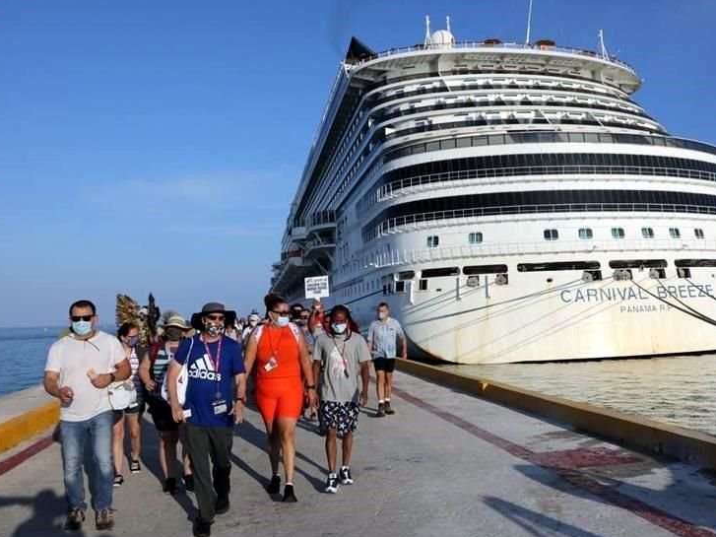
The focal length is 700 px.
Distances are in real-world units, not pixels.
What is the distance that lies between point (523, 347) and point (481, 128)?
9.38m

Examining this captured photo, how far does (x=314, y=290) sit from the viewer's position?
17.9m

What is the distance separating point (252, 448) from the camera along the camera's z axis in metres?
8.49

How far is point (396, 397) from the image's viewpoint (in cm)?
1252

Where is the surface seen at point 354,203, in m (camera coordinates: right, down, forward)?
(-0.17, -3.08, 33.05)

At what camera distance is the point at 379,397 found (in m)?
10.6

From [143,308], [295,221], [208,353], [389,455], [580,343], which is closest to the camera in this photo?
[208,353]

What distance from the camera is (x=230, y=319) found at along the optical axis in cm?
1177

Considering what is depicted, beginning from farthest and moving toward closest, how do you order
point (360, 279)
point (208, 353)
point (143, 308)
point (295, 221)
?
point (295, 221) → point (360, 279) → point (143, 308) → point (208, 353)

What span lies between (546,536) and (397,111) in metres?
28.4

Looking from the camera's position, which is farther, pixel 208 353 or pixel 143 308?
pixel 143 308

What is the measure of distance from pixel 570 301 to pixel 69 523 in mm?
18958

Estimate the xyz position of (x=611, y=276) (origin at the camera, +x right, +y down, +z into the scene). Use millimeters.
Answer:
(8155, 251, 22059)

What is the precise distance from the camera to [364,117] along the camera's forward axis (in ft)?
114

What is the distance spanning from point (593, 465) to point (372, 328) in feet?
16.7

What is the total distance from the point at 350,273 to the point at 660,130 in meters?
16.2

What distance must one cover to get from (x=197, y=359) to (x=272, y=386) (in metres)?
0.83

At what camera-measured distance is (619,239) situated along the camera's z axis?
2230 centimetres

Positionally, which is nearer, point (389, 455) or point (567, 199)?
point (389, 455)

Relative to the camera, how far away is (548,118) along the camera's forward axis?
95.2 ft

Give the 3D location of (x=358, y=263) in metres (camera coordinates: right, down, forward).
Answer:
(0.06, -0.23, 31.97)

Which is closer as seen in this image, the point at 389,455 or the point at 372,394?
the point at 389,455

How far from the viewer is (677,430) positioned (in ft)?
22.7
